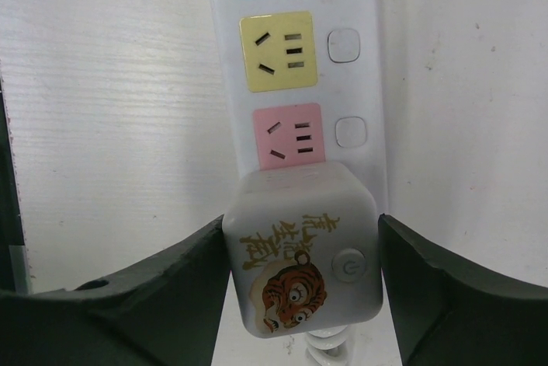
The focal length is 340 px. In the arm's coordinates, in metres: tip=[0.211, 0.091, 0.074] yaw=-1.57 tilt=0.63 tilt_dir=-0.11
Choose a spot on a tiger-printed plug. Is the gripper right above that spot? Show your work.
Tiger-printed plug: at (300, 216)
Where the gripper would land: (306, 222)
Gap right in the image ≈ -0.004 m
Gap up in the image ≈ 0.014 m
Image right, in the arm's axes = (cos(yaw), sin(yaw)) = (cos(-1.57), sin(-1.57)) = (0.001, -1.000)
Image up, in the arm's axes = (-sin(yaw), cos(yaw)) = (1.000, 0.001)
Move = gap right · image right + gap up · image up = -0.004 · (0.001, -1.000) + 0.014 · (1.000, 0.001) = (0.014, 0.004) m
Target = tip + move = (0.211, 0.091) + (0.014, 0.004) = (0.225, 0.095) m
Length of the move = √(0.014² + 0.004²) = 0.015 m
Lined up (within 0.02 m)? 0.015 < 0.02, so yes
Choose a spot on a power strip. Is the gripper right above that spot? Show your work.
Power strip: at (298, 39)
Where the gripper would land: (306, 222)
Gap right in the image ≈ -0.001 m
Gap up in the image ≈ 0.080 m
Image right, in the arm's axes = (cos(yaw), sin(yaw)) = (cos(-1.57), sin(-1.57)) = (0.001, -1.000)
Image up, in the arm's axes = (-sin(yaw), cos(yaw)) = (1.000, 0.001)
Move = gap right · image right + gap up · image up = -0.001 · (0.001, -1.000) + 0.080 · (1.000, 0.001) = (0.080, 0.001) m
Target = tip + move = (0.211, 0.091) + (0.080, 0.001) = (0.291, 0.092) m
Length of the move = √(0.080² + 0.001²) = 0.080 m
Lined up (within 0.02 m)? 0.080 ≥ 0.02, so no
